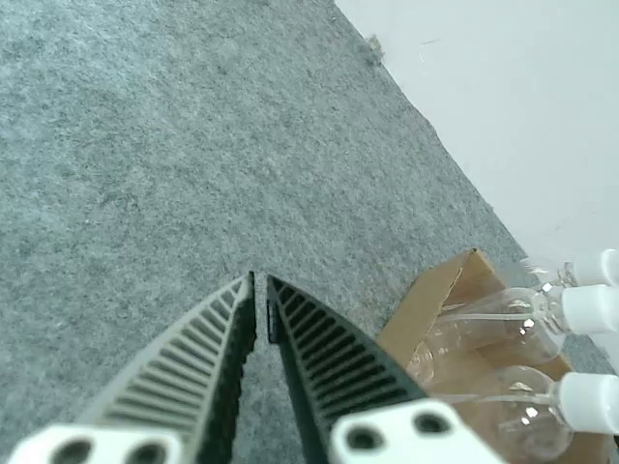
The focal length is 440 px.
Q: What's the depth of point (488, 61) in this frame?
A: 48.4 centimetres
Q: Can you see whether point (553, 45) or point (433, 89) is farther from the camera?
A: point (433, 89)
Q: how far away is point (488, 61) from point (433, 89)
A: 6.6 centimetres
